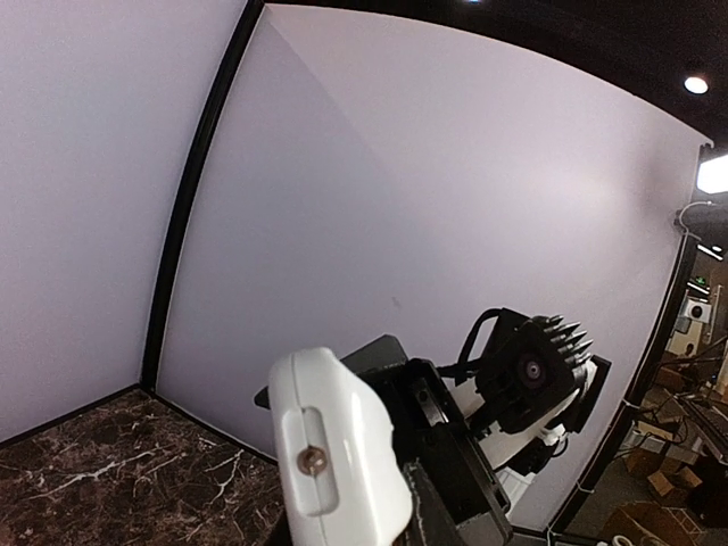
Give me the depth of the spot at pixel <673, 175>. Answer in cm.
56
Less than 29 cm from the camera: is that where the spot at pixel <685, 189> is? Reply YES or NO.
NO
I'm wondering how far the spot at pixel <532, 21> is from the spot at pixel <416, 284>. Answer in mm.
2024
